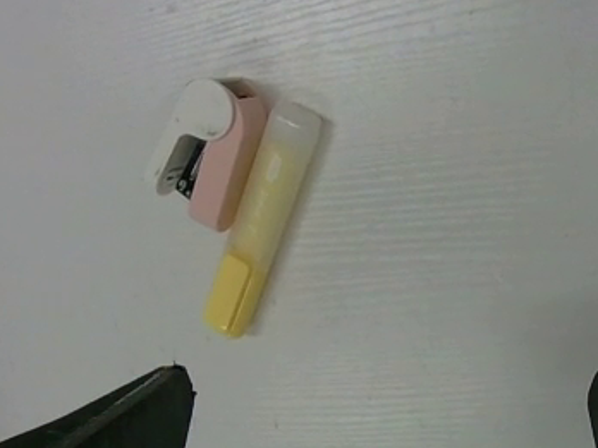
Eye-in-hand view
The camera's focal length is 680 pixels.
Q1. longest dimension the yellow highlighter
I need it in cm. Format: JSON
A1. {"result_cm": 11.3}

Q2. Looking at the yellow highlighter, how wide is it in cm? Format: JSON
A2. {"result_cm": 2.2}

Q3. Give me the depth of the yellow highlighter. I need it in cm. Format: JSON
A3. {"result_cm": 29.2}

